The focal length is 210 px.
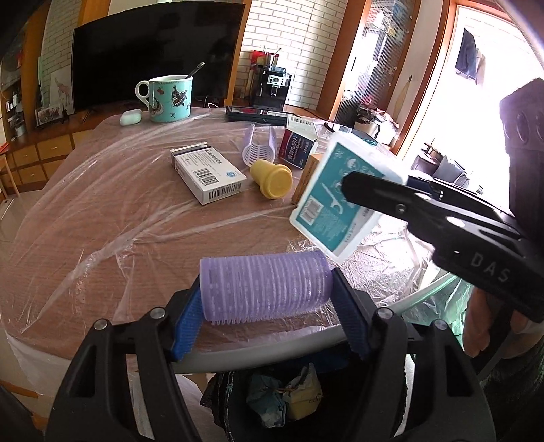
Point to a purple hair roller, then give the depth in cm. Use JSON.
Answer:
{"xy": [265, 286], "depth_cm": 9.7}

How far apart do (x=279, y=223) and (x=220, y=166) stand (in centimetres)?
8.5

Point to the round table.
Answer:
[85, 218]

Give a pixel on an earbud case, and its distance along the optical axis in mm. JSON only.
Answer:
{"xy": [131, 117], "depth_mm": 285}

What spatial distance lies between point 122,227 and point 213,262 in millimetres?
110

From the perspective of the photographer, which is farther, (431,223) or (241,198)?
(241,198)

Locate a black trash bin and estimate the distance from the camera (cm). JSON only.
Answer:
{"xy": [289, 401], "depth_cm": 24.8}

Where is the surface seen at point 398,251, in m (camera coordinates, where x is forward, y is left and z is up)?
(0.199, -0.143, -0.033)

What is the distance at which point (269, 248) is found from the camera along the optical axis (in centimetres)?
16.8

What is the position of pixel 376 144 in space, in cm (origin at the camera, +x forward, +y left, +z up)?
(47.0, -27.9, 20.2)

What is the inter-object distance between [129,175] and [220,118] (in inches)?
8.84

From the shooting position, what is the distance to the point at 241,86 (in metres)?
1.47

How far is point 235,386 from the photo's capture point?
16.4 cm

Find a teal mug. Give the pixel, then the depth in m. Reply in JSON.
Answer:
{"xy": [170, 99], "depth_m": 0.281}

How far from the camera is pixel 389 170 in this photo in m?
0.10

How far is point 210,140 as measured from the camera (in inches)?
11.05

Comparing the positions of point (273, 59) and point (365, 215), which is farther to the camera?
point (273, 59)

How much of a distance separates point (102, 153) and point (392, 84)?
2.11 metres

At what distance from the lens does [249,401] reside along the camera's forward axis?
24.9 cm

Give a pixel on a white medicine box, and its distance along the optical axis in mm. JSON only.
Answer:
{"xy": [207, 173], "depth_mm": 194}

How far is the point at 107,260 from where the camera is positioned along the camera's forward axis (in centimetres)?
12.2

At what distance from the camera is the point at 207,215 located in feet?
0.59

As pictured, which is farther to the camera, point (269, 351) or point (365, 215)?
point (365, 215)
